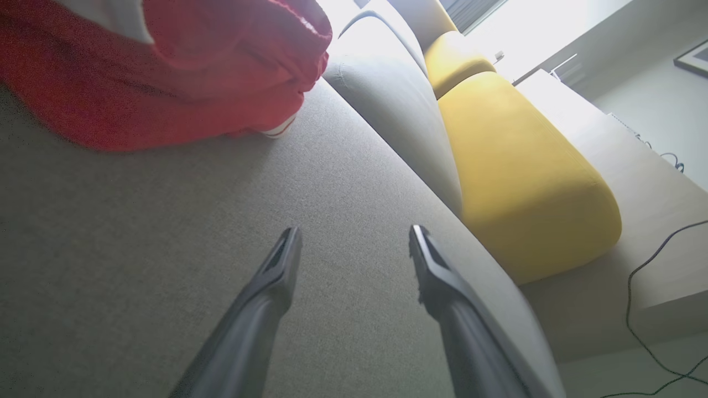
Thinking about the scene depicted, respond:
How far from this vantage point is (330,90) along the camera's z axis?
411 millimetres

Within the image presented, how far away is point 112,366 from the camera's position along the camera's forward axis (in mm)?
122

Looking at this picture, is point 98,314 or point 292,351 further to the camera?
point 292,351

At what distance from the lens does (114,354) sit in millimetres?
124

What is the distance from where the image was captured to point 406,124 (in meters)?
0.711

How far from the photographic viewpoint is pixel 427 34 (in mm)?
2484

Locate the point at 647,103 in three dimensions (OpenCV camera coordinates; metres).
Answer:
(1.487, -0.543, 1.283)

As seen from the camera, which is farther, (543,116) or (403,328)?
(543,116)

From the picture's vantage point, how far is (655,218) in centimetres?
76.2

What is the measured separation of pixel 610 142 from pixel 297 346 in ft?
4.576

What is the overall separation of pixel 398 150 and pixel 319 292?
553 millimetres

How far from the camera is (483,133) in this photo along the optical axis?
1.086 meters

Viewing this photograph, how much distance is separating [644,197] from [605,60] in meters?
1.323

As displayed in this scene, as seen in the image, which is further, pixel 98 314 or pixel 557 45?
pixel 557 45

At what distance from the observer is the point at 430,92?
131.3cm

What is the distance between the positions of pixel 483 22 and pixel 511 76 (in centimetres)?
151.7

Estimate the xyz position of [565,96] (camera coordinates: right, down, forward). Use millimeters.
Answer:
(1099, -594, 1364)

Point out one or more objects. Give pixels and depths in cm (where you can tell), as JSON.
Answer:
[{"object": "cable", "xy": [628, 309]}, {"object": "garment", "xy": [165, 71], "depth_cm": 13.8}]
